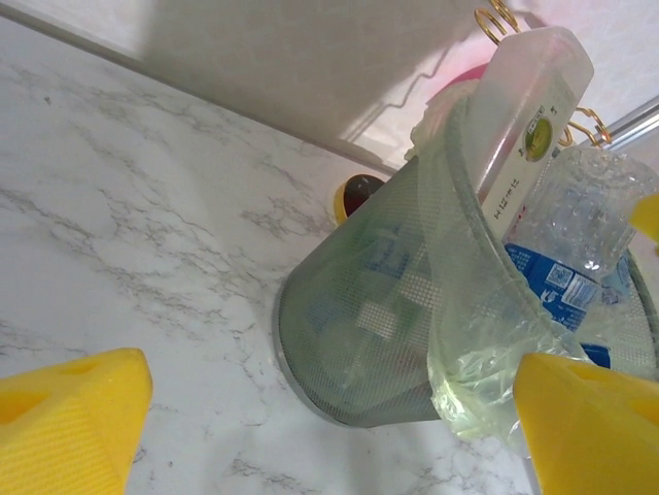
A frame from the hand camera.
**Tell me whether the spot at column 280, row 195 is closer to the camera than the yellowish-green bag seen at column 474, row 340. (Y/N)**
N.

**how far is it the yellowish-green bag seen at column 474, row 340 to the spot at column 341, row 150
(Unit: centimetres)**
About 49.5 cm.

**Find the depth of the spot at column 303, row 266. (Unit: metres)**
About 0.422 m.

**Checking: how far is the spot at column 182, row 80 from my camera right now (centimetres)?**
About 53.7 cm.

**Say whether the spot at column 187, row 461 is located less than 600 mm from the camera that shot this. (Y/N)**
Y.

